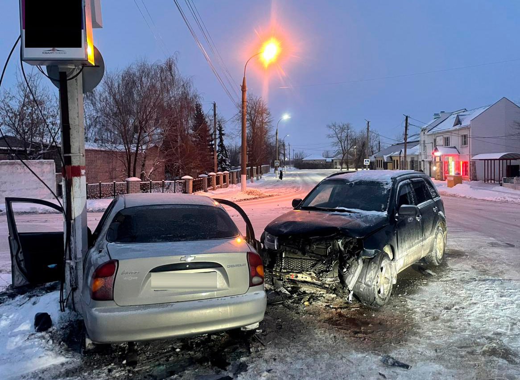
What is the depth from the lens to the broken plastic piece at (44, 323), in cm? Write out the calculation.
Opposite edges: (43, 312), (43, 331)
Actual span across the view ≈ 20.6 cm
Apparent span = 331 - 312 = 19 px
Focal length ≈ 390 px
Distance = focal length * actual span / apparent span = 390 * 20.6 / 19 = 422.8 cm
